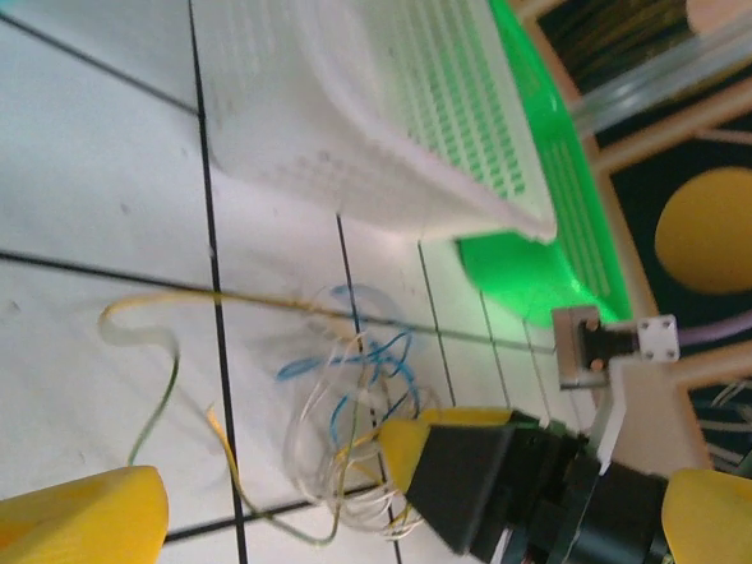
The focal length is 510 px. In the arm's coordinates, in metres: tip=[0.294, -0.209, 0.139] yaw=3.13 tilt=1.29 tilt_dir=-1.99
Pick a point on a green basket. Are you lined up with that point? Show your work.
Green basket: pixel (531, 277)
Spot straight below the gripper: (72, 559)
Offset right in the picture ≈ 0.253 m
Offset up in the picture ≈ 0.247 m
Picture right, in the arm's axes = (cos(yaw), sin(yaw)) = (cos(3.13), sin(3.13)) = (-1.000, 0.012)
Picture up, in the arm's axes = (-sin(yaw), cos(yaw)) = (-0.012, -1.000)
Move = offset right * picture right + offset up * picture up = 0.253 * (-1.000, 0.012) + 0.247 * (-0.012, -1.000) = (-0.256, -0.244) m
New position = tip + move = (0.294, -0.209) + (-0.256, -0.244) = (0.038, -0.453) m
Distance to move = sqrt((-0.256)^2 + (-0.244)^2) = 0.354 m
Lined up (within 0.02 m)? 0.354 >= 0.02, so no
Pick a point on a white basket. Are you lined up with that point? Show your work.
White basket: pixel (429, 98)
Spot straight below the gripper: (72, 559)
Offset right in the picture ≈ 0.129 m
Offset up in the picture ≈ 0.369 m
Picture right, in the arm's axes = (cos(yaw), sin(yaw)) = (cos(3.13), sin(3.13)) = (-1.000, 0.012)
Picture up, in the arm's axes = (-sin(yaw), cos(yaw)) = (-0.012, -1.000)
Move = offset right * picture right + offset up * picture up = 0.129 * (-1.000, 0.012) + 0.369 * (-0.012, -1.000) = (-0.133, -0.367) m
New position = tip + move = (0.294, -0.209) + (-0.133, -0.367) = (0.161, -0.576) m
Distance to move = sqrt((-0.133)^2 + (-0.367)^2) = 0.390 m
Lined up (within 0.02 m)? 0.390 >= 0.02, so no
